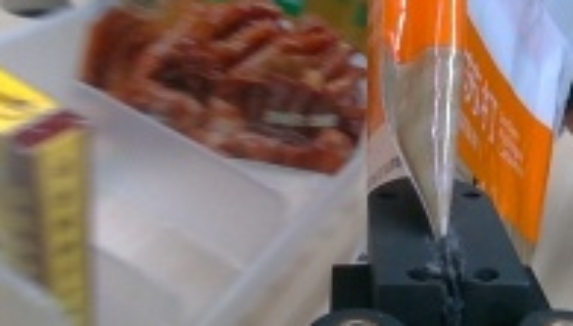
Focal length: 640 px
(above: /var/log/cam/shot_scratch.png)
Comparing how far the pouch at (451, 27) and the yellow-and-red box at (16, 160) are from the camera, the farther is the yellow-and-red box.
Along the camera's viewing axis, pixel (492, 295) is 0.08 metres out.
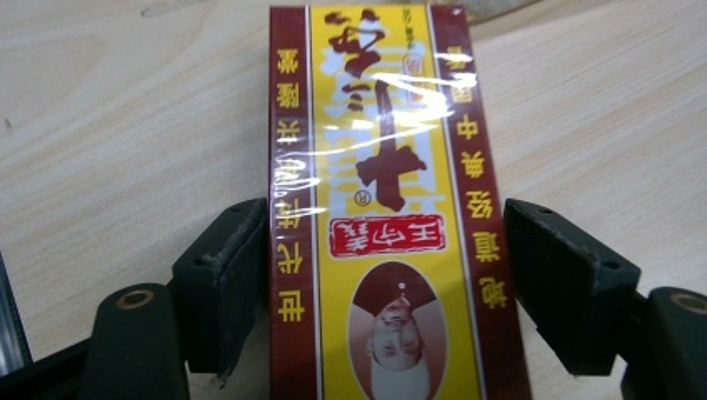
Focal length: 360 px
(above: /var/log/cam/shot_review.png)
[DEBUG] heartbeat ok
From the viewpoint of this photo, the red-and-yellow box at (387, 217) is 0.08 metres away.
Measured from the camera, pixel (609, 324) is 0.07 metres away.
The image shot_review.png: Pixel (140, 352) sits 0.05 metres from the camera.
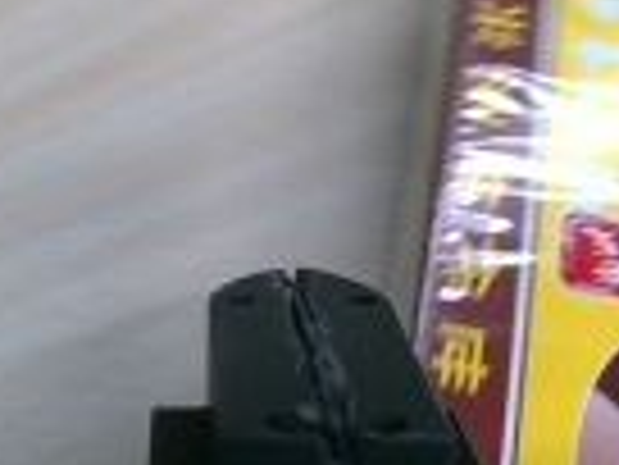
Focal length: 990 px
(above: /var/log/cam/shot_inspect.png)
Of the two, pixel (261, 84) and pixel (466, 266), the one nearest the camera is pixel (466, 266).
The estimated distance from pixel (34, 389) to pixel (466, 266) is 0.06 metres.
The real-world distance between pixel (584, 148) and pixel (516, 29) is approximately 0.02 metres.
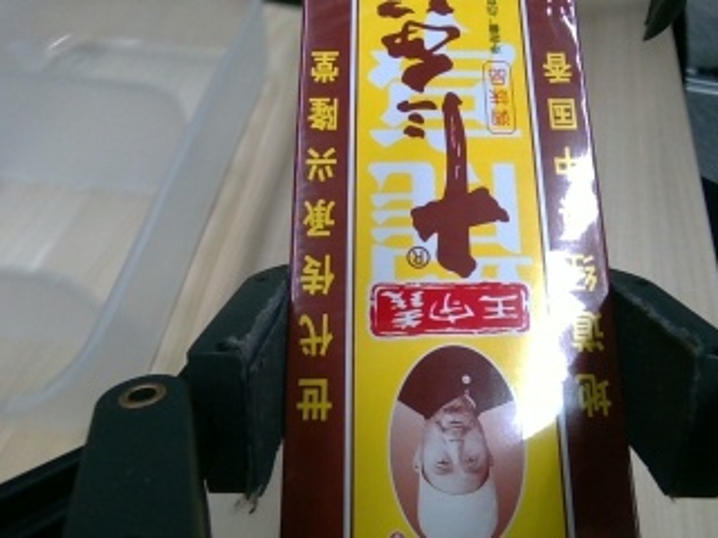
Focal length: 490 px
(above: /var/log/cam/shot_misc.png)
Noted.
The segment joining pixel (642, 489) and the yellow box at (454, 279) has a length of 0.14 metres.
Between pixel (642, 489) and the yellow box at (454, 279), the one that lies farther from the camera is pixel (642, 489).
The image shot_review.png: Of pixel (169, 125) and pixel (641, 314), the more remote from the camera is pixel (169, 125).
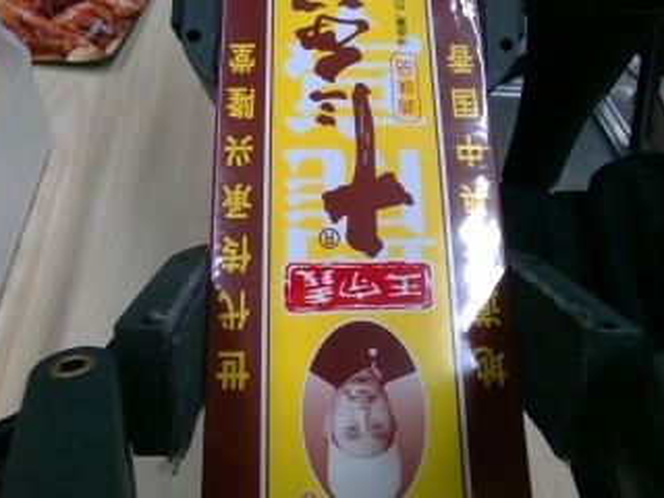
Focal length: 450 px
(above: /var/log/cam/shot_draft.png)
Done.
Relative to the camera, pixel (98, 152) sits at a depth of 0.24 metres.
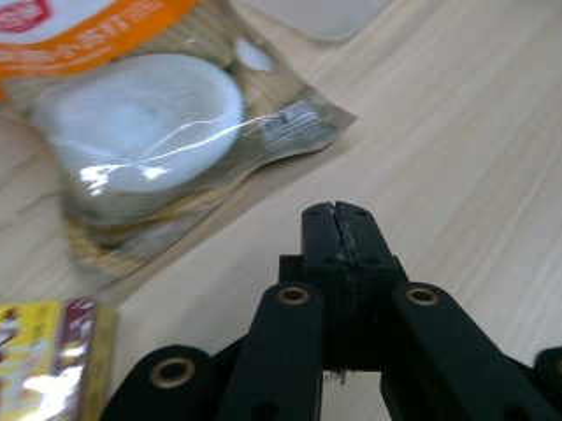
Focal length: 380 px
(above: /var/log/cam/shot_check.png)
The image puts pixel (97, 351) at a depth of 0.14 metres.
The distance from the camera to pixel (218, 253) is 0.18 metres.
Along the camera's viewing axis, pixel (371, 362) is 0.08 metres out.
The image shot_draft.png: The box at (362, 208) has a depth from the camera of 0.09 metres.
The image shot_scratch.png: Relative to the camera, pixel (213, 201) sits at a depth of 0.32 metres.
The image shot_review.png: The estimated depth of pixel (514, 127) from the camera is 0.13 metres.
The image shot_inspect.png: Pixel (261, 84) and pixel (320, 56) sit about 0.01 metres from each other.
